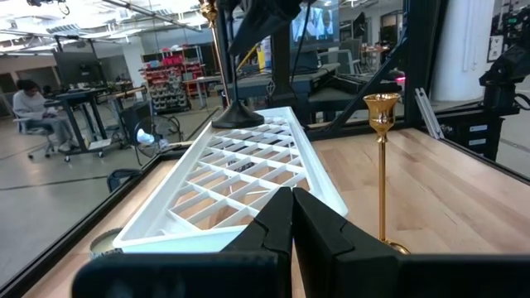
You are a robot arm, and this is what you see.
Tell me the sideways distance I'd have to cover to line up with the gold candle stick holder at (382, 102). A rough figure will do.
Right: 4 inches.

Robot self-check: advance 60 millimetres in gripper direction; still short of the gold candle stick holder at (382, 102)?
Yep.

